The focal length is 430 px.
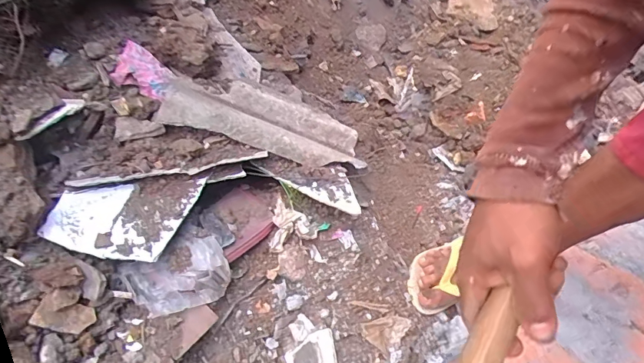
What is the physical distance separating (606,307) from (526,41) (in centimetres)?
68.0

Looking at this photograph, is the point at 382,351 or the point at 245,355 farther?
the point at 382,351

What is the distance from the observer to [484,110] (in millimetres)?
939

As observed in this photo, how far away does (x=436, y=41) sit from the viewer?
3.340ft

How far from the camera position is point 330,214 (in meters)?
0.683

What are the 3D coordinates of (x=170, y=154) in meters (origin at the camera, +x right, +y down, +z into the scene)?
(-0.211, -0.038, 0.600)

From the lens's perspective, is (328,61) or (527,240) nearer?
(527,240)

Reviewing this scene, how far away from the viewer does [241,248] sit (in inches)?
24.04

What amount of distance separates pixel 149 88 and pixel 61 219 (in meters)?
0.215

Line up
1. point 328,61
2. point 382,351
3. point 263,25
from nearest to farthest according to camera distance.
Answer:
1. point 382,351
2. point 263,25
3. point 328,61

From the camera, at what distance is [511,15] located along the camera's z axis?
108.2 cm

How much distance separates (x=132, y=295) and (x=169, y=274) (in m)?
0.049

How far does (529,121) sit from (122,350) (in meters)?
0.522

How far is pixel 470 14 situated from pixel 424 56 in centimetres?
17.0

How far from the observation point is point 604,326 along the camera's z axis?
1.994ft

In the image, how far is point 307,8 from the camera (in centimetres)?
95.5

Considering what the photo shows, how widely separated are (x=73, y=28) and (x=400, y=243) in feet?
2.023

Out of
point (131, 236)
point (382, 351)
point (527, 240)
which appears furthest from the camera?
point (382, 351)

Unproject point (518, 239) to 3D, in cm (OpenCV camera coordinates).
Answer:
(12.4, 3.7, 27.1)

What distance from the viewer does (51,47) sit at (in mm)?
604

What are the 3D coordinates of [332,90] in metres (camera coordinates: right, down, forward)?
(0.022, -0.196, 0.924)

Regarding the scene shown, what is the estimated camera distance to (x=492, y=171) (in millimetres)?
289

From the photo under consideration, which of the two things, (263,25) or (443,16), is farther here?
(443,16)
